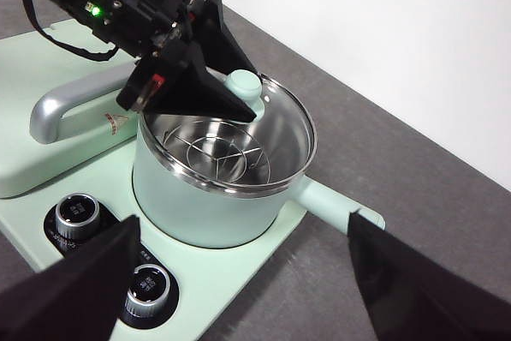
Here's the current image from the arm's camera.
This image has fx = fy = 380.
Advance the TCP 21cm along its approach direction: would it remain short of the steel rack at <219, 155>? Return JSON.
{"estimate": true}
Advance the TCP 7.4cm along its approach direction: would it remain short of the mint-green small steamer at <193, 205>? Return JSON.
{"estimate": true}
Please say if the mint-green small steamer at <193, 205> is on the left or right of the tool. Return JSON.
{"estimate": "left"}
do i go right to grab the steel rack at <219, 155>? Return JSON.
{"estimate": false}
